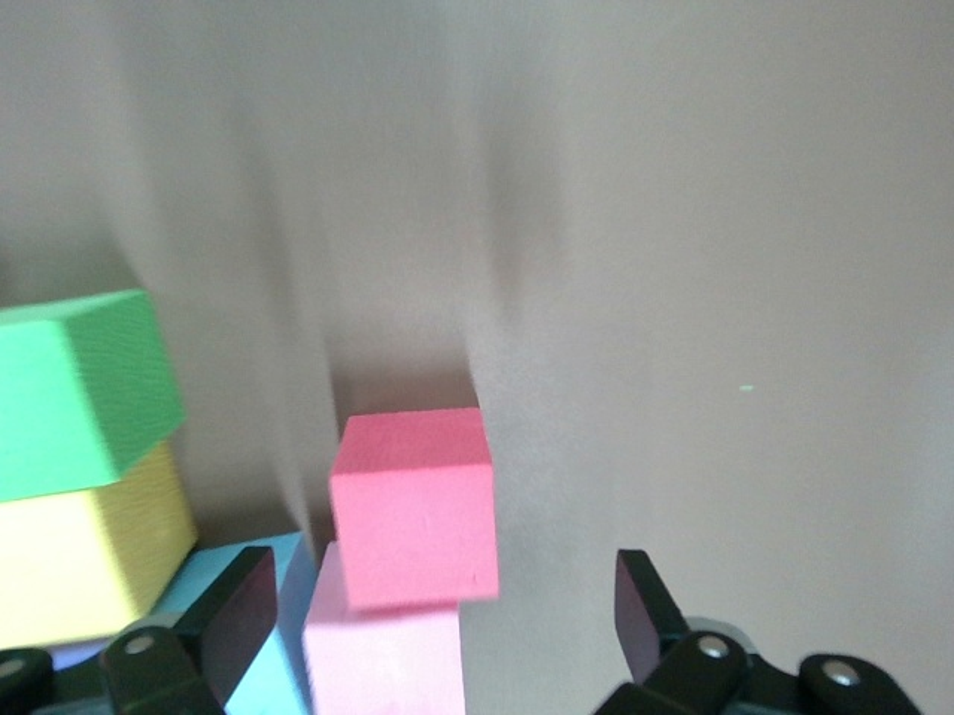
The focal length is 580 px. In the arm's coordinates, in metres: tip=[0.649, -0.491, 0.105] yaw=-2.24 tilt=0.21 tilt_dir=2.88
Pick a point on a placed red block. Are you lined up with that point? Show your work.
Placed red block: pixel (413, 508)
Spot straight below the gripper: (442, 518)
Error right in the image ≈ -0.009 m
Error up in the image ≈ 0.005 m
Image right, in the arm's axes = (cos(yaw), sin(yaw)) = (cos(-2.24), sin(-2.24)) = (-0.620, -0.784)
Image up, in the arm's axes = (-sin(yaw), cos(yaw)) = (0.784, -0.620)
Move = error right × image right + error up × image up = -0.009 × (-0.620, -0.784) + 0.005 × (0.784, -0.620) = (0.009, 0.004) m
Target = tip + move = (0.649, -0.491) + (0.009, 0.004) = (0.658, -0.487) m
Distance to move = √(0.009² + 0.004²) = 0.010 m
Lined up (within 0.02 m)? 0.010 < 0.02, so yes
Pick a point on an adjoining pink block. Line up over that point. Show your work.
Adjoining pink block: pixel (385, 657)
Spot straight below the gripper: (442, 518)
Error right in the image ≈ -0.024 m
Error up in the image ≈ -0.058 m
Image right, in the arm's axes = (cos(yaw), sin(yaw)) = (cos(-2.24), sin(-2.24)) = (-0.620, -0.784)
Image up, in the arm's axes = (-sin(yaw), cos(yaw)) = (0.784, -0.620)
Move = error right × image right + error up × image up = -0.024 × (-0.620, -0.784) + (-0.058) × (0.784, -0.620) = (-0.031, 0.055) m
Target = tip + move = (0.649, -0.491) + (-0.031, 0.055) = (0.618, -0.436) m
Distance to move = √((-0.031)² + 0.055²) = 0.063 m
Lined up to begin with (within 0.02 m)? 0.063 ≥ 0.02, so no
